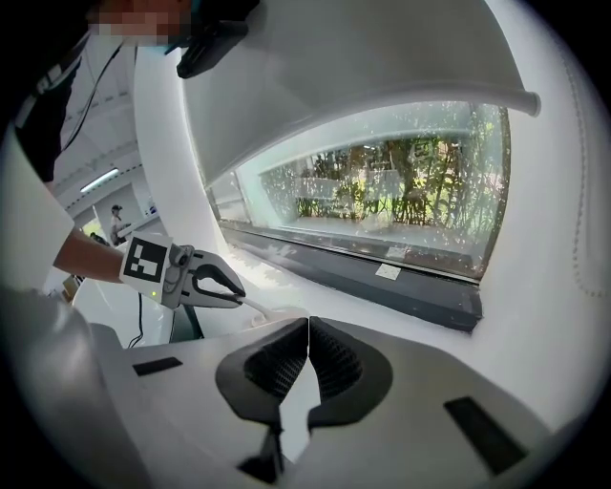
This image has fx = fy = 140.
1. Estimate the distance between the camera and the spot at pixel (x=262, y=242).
514 mm.
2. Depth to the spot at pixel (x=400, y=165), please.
250 mm.
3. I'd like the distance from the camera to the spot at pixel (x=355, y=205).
359 mm.
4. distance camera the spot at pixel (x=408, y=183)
258 mm.
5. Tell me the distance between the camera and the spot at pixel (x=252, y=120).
210 mm.
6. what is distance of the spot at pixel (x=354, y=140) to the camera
275 mm.
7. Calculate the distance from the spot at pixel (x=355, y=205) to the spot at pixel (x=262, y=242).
342 mm.
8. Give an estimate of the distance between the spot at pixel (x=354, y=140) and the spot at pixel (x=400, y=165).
115 mm.
